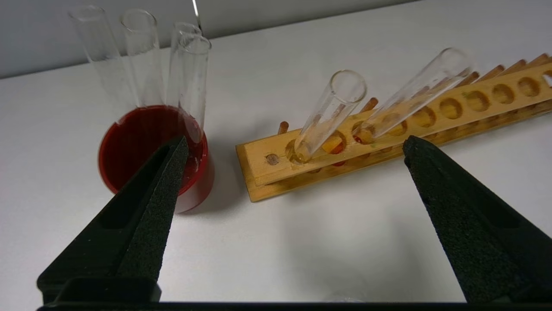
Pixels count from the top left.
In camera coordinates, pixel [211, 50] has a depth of 35.5 cm.
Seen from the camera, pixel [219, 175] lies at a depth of 30.2 cm.
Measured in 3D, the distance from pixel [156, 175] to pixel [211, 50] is 29.8 cm.
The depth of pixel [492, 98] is 25.6 cm.
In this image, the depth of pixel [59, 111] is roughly 31.5 cm.
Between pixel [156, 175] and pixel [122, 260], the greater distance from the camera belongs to pixel [156, 175].
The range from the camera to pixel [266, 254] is 27.9 cm.
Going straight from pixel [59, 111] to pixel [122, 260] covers 33.1 cm.
